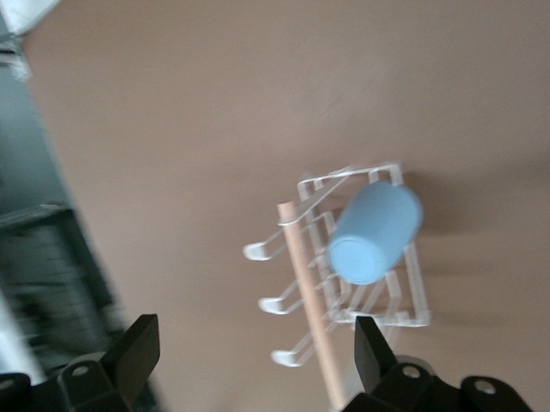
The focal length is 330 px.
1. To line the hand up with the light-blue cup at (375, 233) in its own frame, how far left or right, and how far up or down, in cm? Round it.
right: 9 cm, then up: 3 cm
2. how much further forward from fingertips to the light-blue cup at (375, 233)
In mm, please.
126 mm
